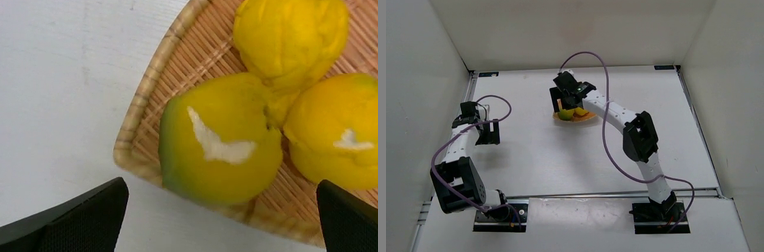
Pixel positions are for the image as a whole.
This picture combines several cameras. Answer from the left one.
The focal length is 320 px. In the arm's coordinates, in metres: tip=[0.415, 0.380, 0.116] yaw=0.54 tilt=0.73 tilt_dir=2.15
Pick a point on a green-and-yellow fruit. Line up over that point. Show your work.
Green-and-yellow fruit: at (221, 148)
Spot straight below the gripper: (224, 175)
Offset right in the image: about -0.002 m
Offset up in the image: about 0.014 m
Image right, in the arm's axes = (cos(yaw), sin(yaw)) = (cos(0.54), sin(0.54)) = (0.858, 0.514)
Image up, in the arm's axes = (-sin(yaw), cos(yaw)) = (-0.514, 0.858)
Move = offset right * image right + offset up * image up = -0.002 * (0.858, 0.514) + 0.014 * (-0.514, 0.858) = (-0.009, 0.011) m
Goal = tip + move = (0.415, 0.380) + (-0.009, 0.011) = (0.406, 0.391) m
Length of the move = sqrt((-0.009)^2 + 0.011^2) = 0.014 m
Lined up already (within 0.02 m)? 0.014 < 0.02, so yes
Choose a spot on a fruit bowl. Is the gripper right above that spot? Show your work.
Fruit bowl: at (210, 59)
Spot straight below the gripper: (224, 175)
Offset right in the image: about -0.013 m
Offset up in the image: about 0.065 m
Image right, in the arm's axes = (cos(yaw), sin(yaw)) = (cos(0.54), sin(0.54)) = (0.858, 0.514)
Image up, in the arm's axes = (-sin(yaw), cos(yaw)) = (-0.514, 0.858)
Move = offset right * image right + offset up * image up = -0.013 * (0.858, 0.514) + 0.065 * (-0.514, 0.858) = (-0.045, 0.049) m
Goal = tip + move = (0.415, 0.380) + (-0.045, 0.049) = (0.370, 0.429) m
Length of the move = sqrt((-0.045)^2 + 0.049^2) = 0.067 m
Lined up (within 0.02 m)? 0.067 >= 0.02, so no
